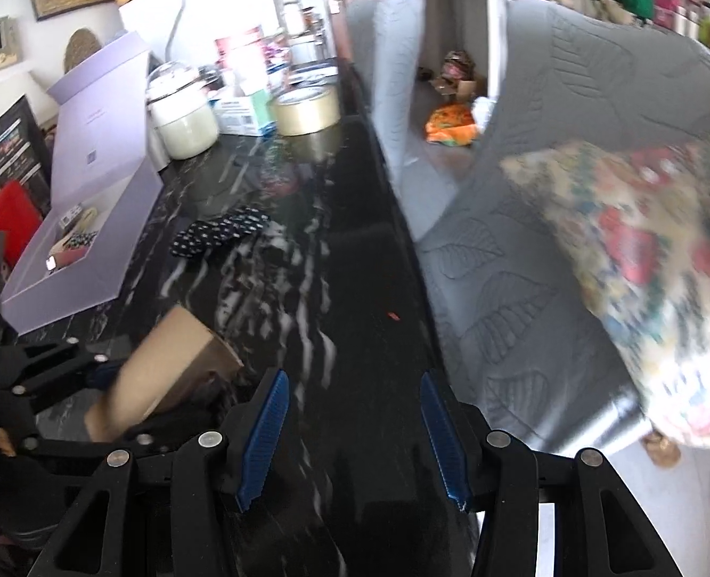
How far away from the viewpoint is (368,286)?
235 mm

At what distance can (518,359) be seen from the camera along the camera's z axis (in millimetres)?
302

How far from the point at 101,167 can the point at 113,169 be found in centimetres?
2.7

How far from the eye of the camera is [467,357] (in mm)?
377

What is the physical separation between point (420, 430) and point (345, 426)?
0.042 meters

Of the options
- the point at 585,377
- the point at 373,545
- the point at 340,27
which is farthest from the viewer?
the point at 340,27

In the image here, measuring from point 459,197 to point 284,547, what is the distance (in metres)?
0.454

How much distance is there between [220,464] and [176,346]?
10.2 centimetres

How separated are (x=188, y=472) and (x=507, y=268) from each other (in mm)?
352

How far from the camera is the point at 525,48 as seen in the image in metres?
0.267

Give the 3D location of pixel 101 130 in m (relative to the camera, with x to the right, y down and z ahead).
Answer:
(-0.404, -0.253, 0.360)

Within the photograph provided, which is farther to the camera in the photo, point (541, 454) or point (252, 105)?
point (252, 105)

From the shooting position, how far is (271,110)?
432mm

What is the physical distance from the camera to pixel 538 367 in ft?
0.903

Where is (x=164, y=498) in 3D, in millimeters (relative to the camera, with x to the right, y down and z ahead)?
(-49, 55, 62)

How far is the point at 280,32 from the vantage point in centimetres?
62.0

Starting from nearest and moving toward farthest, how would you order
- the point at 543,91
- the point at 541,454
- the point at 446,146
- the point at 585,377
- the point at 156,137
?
the point at 541,454
the point at 585,377
the point at 543,91
the point at 156,137
the point at 446,146

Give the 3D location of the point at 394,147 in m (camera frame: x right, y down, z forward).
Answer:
(0.077, -0.277, 0.598)

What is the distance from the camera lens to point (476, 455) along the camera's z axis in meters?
0.072

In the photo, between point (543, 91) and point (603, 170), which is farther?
point (543, 91)

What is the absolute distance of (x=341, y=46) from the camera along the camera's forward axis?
9.899ft

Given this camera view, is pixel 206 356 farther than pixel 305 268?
No

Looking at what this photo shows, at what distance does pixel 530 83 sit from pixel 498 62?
5.318 ft
